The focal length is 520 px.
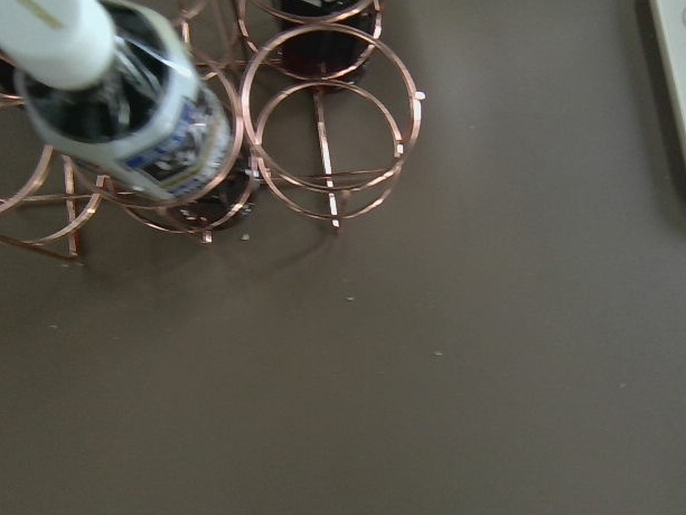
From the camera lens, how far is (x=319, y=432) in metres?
0.337

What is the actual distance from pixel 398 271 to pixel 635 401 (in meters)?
0.186

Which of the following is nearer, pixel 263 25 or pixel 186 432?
pixel 186 432

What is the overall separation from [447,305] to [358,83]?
170mm

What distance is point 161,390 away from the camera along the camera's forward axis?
0.332 metres

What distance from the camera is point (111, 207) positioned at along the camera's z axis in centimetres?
34.5

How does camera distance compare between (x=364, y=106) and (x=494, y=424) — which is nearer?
(x=494, y=424)

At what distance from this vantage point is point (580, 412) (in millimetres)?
354

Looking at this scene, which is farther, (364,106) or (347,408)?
(364,106)

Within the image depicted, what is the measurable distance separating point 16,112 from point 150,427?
9.00 inches

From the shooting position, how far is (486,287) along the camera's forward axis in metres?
0.361

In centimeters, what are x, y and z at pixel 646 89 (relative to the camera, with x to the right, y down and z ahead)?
(23.1, -12.8, 39.7)

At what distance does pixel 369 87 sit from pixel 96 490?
12.68 inches

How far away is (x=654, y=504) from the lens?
1.145 ft

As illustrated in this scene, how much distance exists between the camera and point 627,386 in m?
0.360

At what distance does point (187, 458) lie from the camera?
1.074ft

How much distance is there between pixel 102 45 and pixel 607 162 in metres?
0.344

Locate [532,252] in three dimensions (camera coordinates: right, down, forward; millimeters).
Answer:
(133, -4, 369)

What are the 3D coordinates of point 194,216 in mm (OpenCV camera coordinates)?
(-95, -26, 332)

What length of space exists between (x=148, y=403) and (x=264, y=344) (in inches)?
3.21

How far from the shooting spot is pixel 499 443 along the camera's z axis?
34.6 cm
